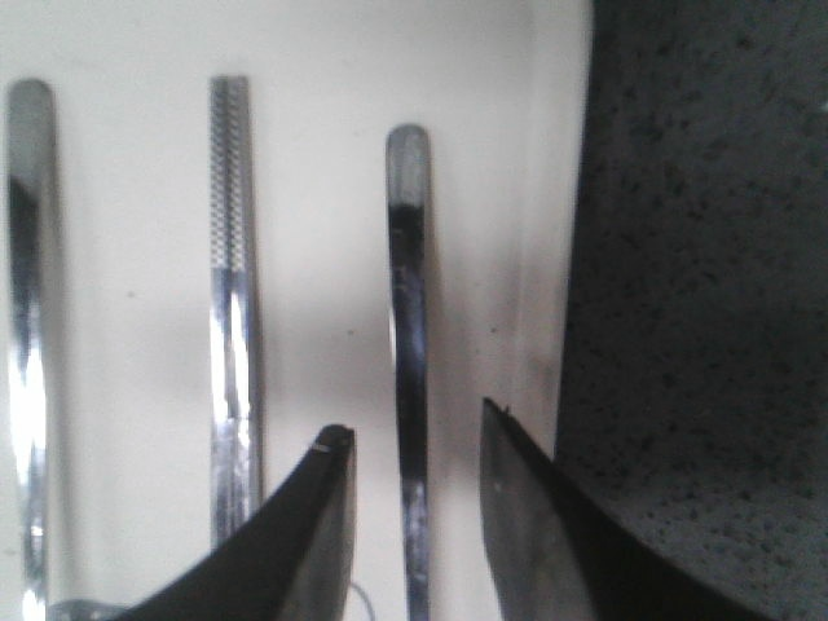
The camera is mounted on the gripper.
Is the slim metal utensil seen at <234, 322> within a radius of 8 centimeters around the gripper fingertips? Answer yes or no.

yes

